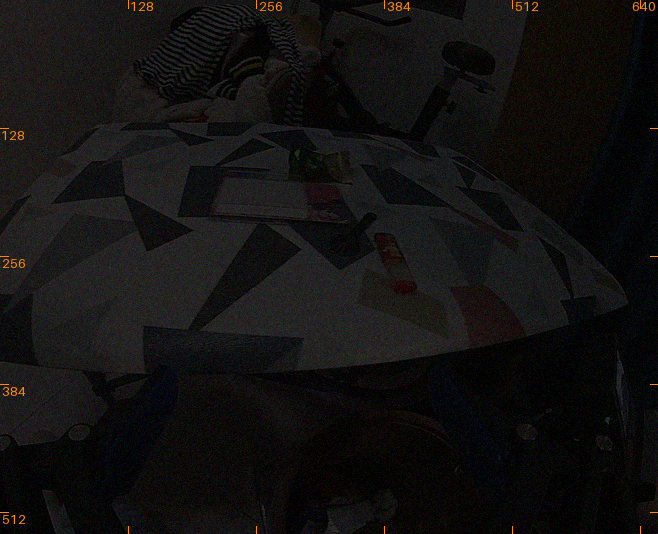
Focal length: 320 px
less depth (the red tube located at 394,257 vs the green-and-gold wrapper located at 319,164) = red tube
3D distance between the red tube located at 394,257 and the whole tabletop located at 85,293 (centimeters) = 29.0
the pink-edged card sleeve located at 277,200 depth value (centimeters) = 36.6
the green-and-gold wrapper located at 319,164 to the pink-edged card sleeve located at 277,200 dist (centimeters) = 10.7
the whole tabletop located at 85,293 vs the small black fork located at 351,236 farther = small black fork
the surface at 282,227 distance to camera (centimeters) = 33.7
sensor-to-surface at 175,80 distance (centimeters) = 76.6
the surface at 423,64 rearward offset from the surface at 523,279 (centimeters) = 83.6
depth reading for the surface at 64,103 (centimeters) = 67.0
